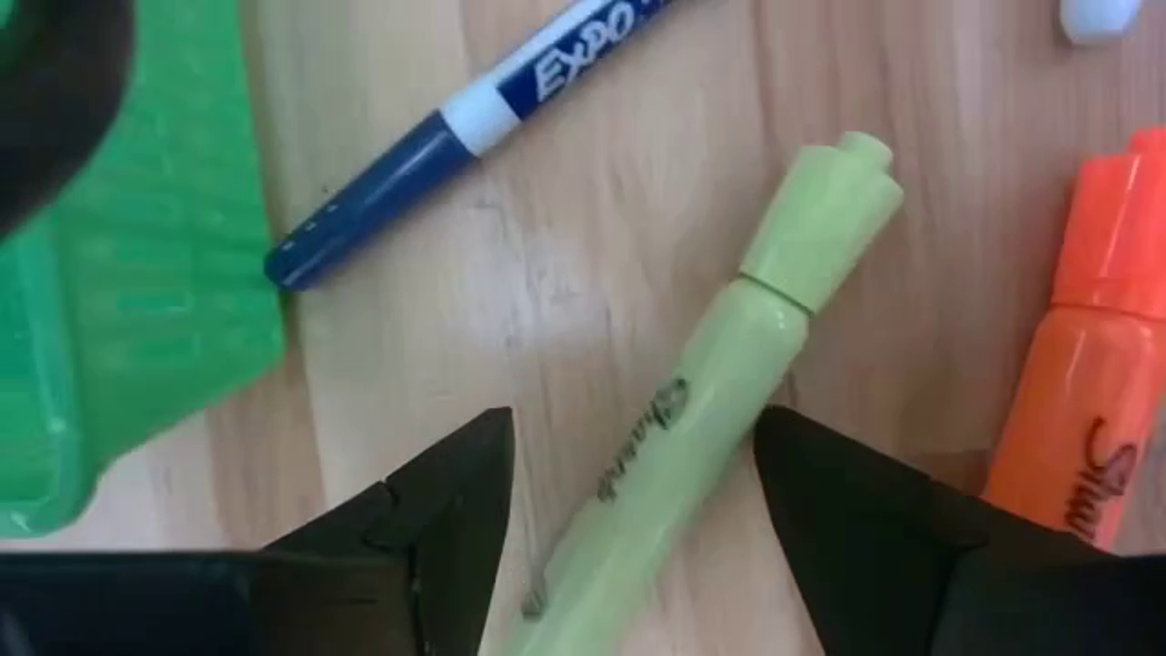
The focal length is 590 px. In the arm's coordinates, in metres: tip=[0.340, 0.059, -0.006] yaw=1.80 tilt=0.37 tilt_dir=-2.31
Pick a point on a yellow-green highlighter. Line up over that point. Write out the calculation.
Yellow-green highlighter: pixel (704, 410)
Where the gripper would land: (641, 436)
Error right in the picture: about 0.012 m
Error up in the picture: about 0.006 m
Picture right, in the arm's axes = (cos(yaw), sin(yaw)) = (cos(1.80), sin(1.80)) = (-0.227, 0.974)
Picture up, in the arm's axes = (-sin(yaw), cos(yaw)) = (-0.974, -0.227)
Move = error right * picture right + error up * picture up = 0.012 * (-0.227, 0.974) + 0.006 * (-0.974, -0.227) = (-0.009, 0.010) m
Target = tip + move = (0.340, 0.059) + (-0.009, 0.010) = (0.331, 0.069) m
Distance to move = sqrt((-0.009)^2 + 0.010^2) = 0.013 m
Lined up to begin with (within 0.02 m)? 0.013 < 0.02, so yes
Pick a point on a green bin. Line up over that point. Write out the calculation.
Green bin: pixel (137, 272)
Where the gripper would land: (641, 436)
Error right in the picture: about -0.065 m
Error up in the picture: about 0.029 m
Picture right, in the arm's axes = (cos(yaw), sin(yaw)) = (cos(1.80), sin(1.80)) = (-0.227, 0.974)
Picture up, in the arm's axes = (-sin(yaw), cos(yaw)) = (-0.974, -0.227)
Move = error right * picture right + error up * picture up = -0.065 * (-0.227, 0.974) + 0.029 * (-0.974, -0.227) = (-0.013, -0.070) m
Target = tip + move = (0.340, 0.059) + (-0.013, -0.070) = (0.327, -0.011) m
Distance to move = sqrt((-0.013)^2 + (-0.070)^2) = 0.071 m
Lined up to begin with (within 0.02 m)? 0.071 >= 0.02, so no
